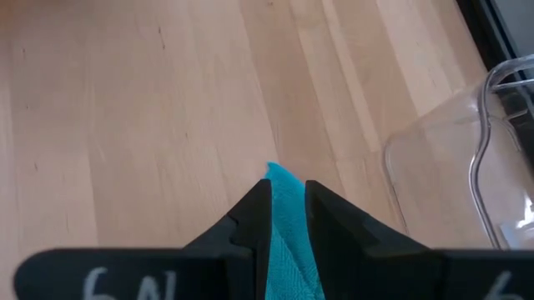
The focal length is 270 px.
Along where the gripper points, the separation between its tips and the teal-blue towel near column 287, row 225 is 7.0cm.
In the gripper's frame, the teal-blue towel near column 287, row 225 sits relative to its pointing line, up or down, at 6.5cm down.
